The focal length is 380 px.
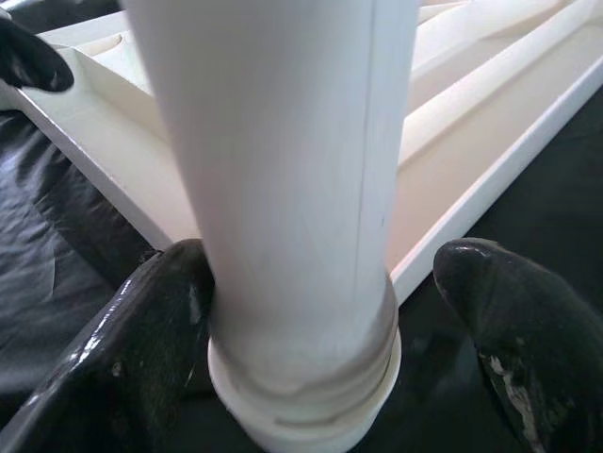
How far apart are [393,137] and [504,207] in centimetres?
15.8

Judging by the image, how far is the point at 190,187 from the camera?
6.7cm

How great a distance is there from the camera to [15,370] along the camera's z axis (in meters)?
0.154

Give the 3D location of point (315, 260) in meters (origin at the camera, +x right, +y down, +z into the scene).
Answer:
(0.002, 0.007, 0.067)

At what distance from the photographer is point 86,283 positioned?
0.186 meters

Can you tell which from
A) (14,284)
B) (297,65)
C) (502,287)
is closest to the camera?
(297,65)

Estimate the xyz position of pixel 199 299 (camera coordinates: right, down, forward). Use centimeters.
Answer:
(-2.1, 1.6, 7.6)

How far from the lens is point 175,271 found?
74 mm

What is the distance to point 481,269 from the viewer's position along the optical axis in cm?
7.9

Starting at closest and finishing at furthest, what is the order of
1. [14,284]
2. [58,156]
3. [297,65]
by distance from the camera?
[297,65] → [14,284] → [58,156]

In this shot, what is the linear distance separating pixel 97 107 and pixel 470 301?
304mm

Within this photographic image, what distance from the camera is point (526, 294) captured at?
0.225ft

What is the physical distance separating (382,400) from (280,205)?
0.197 ft

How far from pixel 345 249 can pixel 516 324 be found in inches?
1.35

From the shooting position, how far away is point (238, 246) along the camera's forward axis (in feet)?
0.222

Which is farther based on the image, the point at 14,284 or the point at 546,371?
the point at 14,284

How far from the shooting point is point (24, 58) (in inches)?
6.33

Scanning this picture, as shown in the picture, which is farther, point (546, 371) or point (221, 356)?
point (221, 356)

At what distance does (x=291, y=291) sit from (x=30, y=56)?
0.541 feet

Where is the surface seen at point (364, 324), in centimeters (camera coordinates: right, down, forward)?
(1.3, 2.2, 8.2)

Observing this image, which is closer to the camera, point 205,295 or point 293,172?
point 293,172

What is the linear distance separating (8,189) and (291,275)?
0.257m

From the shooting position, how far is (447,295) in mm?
87
